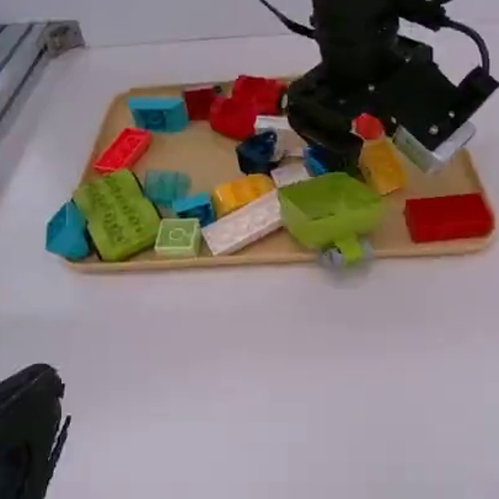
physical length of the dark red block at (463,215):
7.1cm
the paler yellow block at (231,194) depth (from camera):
43.3cm
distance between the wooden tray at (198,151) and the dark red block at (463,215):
27.0cm
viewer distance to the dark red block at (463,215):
39.8cm
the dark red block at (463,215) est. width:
3.6cm
